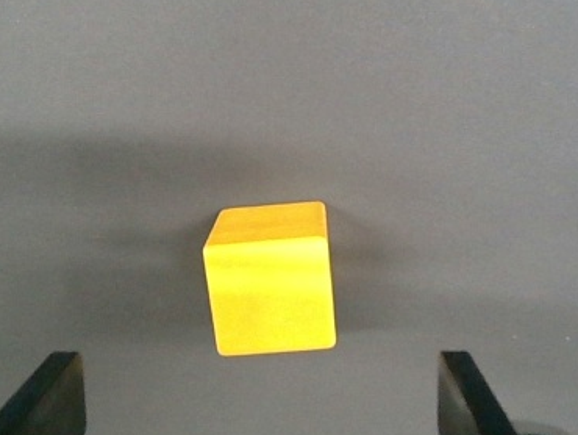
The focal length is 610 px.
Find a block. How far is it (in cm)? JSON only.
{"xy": [272, 279], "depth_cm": 24.1}
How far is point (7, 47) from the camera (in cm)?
27.4
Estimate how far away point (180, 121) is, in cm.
28.0
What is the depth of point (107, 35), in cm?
27.2
